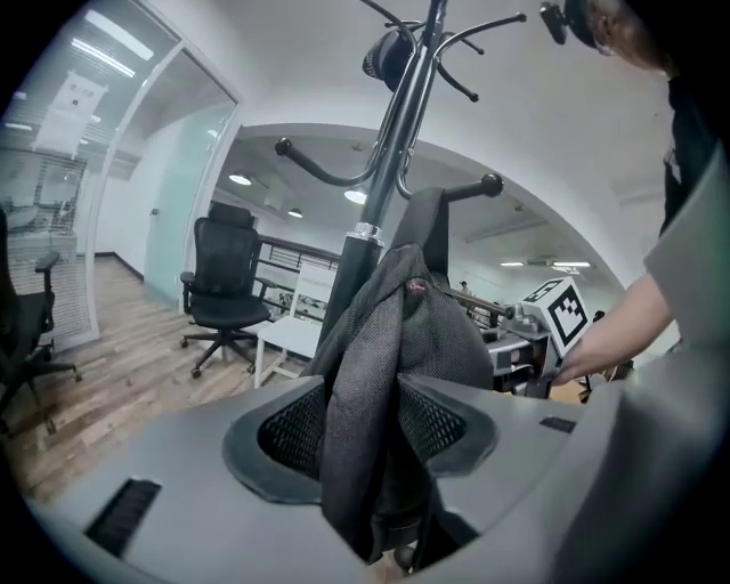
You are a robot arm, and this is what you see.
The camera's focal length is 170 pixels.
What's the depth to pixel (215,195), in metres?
3.265
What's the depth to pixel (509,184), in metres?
1.188
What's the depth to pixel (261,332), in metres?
0.870
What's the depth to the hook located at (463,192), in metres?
0.138
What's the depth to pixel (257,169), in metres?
3.227
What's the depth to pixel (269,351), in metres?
1.360
